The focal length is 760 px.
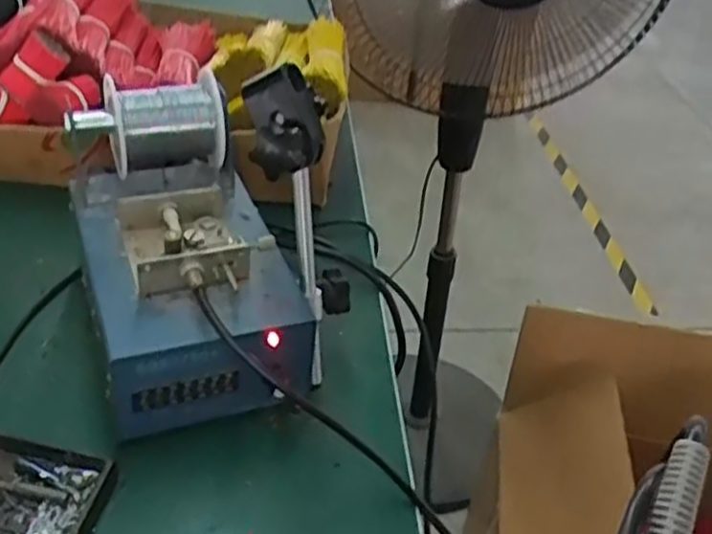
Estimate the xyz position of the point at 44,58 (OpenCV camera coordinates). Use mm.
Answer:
(-236, -157, 573)

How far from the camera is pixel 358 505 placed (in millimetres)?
417

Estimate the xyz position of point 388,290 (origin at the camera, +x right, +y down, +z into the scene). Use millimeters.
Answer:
(24, 17, 563)

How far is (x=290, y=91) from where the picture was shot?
0.419 m

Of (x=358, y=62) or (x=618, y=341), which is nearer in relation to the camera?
(x=358, y=62)

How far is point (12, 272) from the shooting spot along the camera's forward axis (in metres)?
0.541

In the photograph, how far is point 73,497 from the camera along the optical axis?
0.385m

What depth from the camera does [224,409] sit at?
0.429 m

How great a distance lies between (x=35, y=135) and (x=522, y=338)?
72.7cm

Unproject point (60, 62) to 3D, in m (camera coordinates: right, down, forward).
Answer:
(-0.227, -0.157, 0.581)

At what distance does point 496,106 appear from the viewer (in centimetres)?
93.9

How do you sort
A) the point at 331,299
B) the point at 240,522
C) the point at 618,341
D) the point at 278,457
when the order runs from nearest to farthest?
the point at 240,522 → the point at 278,457 → the point at 331,299 → the point at 618,341

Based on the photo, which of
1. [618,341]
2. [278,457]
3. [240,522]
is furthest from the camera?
[618,341]

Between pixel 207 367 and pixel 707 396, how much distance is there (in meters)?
0.882

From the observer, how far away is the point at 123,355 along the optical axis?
385 mm

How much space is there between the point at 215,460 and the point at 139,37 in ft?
1.539

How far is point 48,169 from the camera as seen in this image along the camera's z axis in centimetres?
61.5

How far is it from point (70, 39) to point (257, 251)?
11.37 inches

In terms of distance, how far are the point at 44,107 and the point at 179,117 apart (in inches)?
6.06

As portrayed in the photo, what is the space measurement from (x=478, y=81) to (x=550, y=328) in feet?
1.157

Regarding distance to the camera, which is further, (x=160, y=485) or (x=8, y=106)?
(x=8, y=106)

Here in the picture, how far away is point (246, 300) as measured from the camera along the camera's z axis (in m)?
0.431

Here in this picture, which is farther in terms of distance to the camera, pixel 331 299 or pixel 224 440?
pixel 331 299
